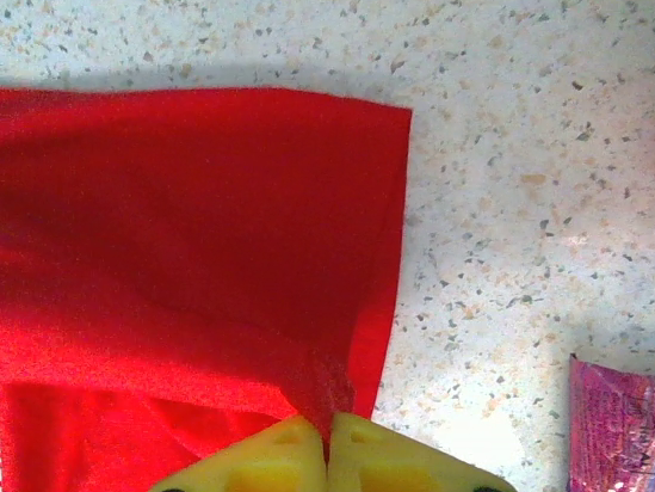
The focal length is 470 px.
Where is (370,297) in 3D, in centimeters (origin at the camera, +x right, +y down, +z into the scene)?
(1.4, 1.7, 15.4)

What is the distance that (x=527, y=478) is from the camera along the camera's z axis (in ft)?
0.502

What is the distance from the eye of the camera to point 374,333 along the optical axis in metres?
0.154

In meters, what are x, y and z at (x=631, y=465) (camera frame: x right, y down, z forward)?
(0.085, 0.061, 0.127)

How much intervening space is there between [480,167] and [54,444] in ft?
0.581

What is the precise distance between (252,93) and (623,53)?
0.378 ft

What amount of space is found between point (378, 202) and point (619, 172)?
2.96 inches

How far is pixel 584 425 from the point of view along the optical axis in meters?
0.136

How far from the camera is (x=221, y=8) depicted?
154 millimetres

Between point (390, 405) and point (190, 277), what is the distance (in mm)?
80

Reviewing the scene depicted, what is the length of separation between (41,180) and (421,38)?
0.135m

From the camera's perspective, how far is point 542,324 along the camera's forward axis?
15.0 cm

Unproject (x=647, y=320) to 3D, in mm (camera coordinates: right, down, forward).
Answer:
(102, 24, 147)

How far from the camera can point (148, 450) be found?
6.39 inches

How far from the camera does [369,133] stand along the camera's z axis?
15.1 cm

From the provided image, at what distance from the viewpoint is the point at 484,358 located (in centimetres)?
15.2

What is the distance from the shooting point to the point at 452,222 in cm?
15.1

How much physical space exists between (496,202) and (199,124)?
0.099 metres
